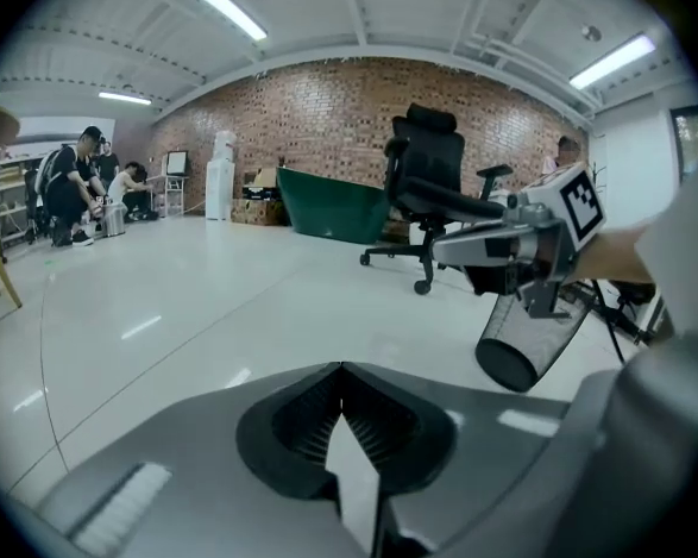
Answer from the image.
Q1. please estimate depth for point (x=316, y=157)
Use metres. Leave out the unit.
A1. 2.00

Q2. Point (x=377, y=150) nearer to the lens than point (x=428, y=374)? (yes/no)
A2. No

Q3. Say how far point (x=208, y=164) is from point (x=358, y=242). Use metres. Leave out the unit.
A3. 2.41

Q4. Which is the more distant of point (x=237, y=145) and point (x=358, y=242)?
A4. point (x=237, y=145)

